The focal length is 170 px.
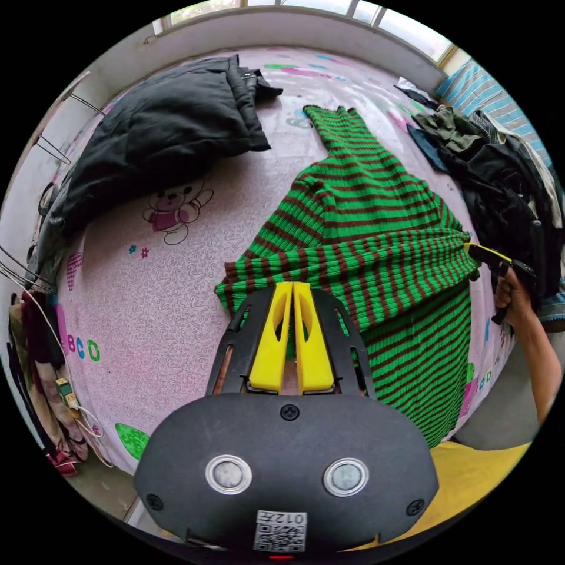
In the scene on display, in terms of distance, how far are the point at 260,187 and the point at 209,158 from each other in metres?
0.081

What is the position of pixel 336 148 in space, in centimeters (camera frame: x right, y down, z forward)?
(8.5, -23.1, 21.3)

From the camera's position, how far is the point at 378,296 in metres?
0.186

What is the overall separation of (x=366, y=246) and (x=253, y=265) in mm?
145

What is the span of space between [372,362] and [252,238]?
9.12 inches

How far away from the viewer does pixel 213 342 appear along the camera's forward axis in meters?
0.189

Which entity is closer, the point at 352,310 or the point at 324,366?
the point at 324,366

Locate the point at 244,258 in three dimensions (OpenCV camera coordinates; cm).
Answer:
(-4.9, -3.4, 19.2)

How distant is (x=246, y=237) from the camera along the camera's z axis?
203 millimetres

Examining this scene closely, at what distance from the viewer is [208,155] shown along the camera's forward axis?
15.0cm

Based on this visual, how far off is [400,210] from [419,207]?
1.81 inches

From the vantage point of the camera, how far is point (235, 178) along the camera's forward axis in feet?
0.684

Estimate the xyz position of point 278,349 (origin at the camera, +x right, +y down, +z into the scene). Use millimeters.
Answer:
(-4, 30, 76)

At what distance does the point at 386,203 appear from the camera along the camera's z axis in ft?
0.698

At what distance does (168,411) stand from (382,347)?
0.337 metres

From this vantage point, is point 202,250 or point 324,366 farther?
point 202,250

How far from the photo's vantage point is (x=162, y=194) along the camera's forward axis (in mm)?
199

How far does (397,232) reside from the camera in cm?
20.2

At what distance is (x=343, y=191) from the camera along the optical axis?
21.5 cm

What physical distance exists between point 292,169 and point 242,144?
9.1 cm

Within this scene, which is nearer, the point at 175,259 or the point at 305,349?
the point at 305,349
